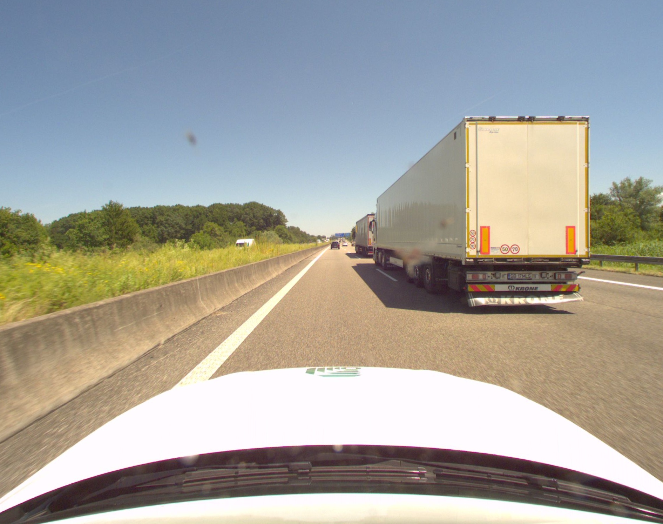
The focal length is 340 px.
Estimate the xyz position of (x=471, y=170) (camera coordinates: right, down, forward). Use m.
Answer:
(2.72, -1.75, 6.50)

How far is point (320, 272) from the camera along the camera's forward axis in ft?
56.3

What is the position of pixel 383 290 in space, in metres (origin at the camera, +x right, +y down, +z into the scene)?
(1.61, 0.85, 10.47)

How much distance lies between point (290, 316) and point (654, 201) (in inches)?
4077

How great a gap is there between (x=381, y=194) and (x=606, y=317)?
12.7 m

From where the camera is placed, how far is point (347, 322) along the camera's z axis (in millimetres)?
6479

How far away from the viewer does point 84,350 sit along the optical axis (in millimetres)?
3869

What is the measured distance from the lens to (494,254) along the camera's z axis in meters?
5.85

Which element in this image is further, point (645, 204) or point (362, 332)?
point (645, 204)

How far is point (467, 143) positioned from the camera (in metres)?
6.64

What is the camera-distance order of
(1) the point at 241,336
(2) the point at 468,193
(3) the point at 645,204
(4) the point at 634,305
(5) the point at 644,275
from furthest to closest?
1. (3) the point at 645,204
2. (5) the point at 644,275
3. (4) the point at 634,305
4. (2) the point at 468,193
5. (1) the point at 241,336

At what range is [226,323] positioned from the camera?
6.56 metres

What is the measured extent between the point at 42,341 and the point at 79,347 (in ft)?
1.62

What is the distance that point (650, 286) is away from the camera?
36.1 feet

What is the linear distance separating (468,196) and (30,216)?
63.1 metres

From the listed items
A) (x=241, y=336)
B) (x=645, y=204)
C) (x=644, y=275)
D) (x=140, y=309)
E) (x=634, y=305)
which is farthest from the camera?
(x=645, y=204)

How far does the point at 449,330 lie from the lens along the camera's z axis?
583 centimetres

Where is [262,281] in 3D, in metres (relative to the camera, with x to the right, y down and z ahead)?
(-2.53, 0.67, 12.62)

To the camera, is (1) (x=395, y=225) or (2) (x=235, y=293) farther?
(1) (x=395, y=225)

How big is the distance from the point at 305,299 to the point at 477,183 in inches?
202

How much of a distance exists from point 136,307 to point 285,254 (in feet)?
53.6

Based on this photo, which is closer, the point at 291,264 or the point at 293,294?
the point at 293,294

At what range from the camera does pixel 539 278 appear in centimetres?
621
